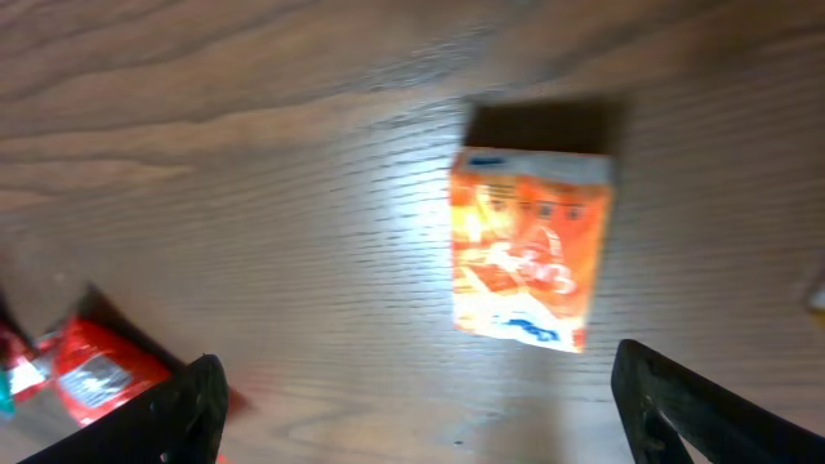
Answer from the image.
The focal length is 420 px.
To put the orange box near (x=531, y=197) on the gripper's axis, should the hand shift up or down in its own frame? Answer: up
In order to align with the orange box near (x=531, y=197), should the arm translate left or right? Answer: right
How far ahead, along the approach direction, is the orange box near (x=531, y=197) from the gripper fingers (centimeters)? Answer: around 5.2 centimeters
